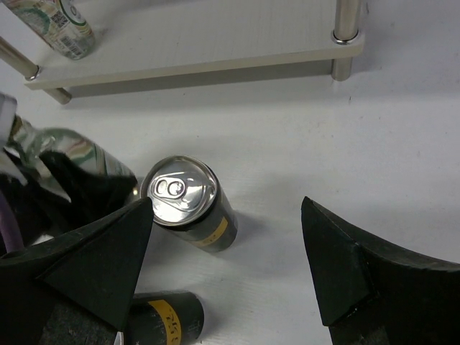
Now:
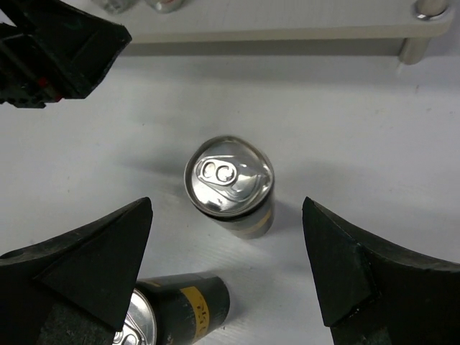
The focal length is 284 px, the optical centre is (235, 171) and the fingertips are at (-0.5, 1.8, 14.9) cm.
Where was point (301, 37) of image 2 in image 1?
[244, 66]
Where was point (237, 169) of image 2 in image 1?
[185, 183]
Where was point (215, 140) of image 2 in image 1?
[167, 160]
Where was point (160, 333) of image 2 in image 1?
[127, 342]
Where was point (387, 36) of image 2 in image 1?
[316, 59]
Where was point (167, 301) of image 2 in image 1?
[134, 314]
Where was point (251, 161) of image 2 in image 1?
[198, 175]
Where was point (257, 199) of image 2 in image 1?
[205, 207]
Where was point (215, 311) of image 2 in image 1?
[188, 323]
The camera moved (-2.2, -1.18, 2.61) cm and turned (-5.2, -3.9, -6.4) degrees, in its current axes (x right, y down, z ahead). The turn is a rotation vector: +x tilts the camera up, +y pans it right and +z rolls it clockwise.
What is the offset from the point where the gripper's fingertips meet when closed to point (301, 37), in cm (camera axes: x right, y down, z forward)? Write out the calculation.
Match in image 1: (244, 66)
Lens distortion: small
Without the rotation = (244, 66) rotated by (5.2, 3.9, 6.4) degrees = (278, 38)
Parallax in x = 278 - 301 = -23 px
Pixels from centre = 278 - 235 = 43 px
Depth = (focal length * move right - pixels from centre * move ahead) / parallax = (284 * (-2.2) - 43 * 2.61) / (-23) = (-624.8 - 112.23) / (-23) = -737.03 / (-23) = 32.0 cm
Right of the camera = (x - centre x) * depth / focal length = (301 - 235) * 32.0 / 284 = 7.4 cm
Down from the camera = (y - centre y) * depth / focal length = (37 - 171) * 32.0 / 284 = -15.1 cm
Offset = (right, down, depth) - fingertips = (7.4, -15.1, 32.0) - (-0.5, 1.8, 14.9) = (7.9, -16.9, 17.1) cm
Between the fingers? no
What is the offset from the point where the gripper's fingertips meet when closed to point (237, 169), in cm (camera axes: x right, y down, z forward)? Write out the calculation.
Match in image 1: (185, 183)
Lens distortion: small
Without the rotation = (185, 183) rotated by (5.2, 3.9, 6.4) degrees = (205, 153)
Parallax in x = 205 - 237 = -32 px
Pixels from centre = 205 - 235 = -30 px
Depth = (focal length * move right - pixels from centre * move ahead) / parallax = (284 * (-2.2) - (-30) * 2.61) / (-32) = (-624.8 - (-78.3)) / (-32) = -546.5 / (-32) = 17.1 cm
Right of the camera = (x - centre x) * depth / focal length = (237 - 235) * 17.1 / 284 = 0.1 cm
Down from the camera = (y - centre y) * depth / focal length = (169 - 171) * 17.1 / 284 = -0.1 cm
Offset = (right, down, depth) - fingertips = (0.1, -0.1, 17.1) - (-0.5, 1.8, 14.9) = (0.6, -1.9, 2.2) cm
Between the fingers? no
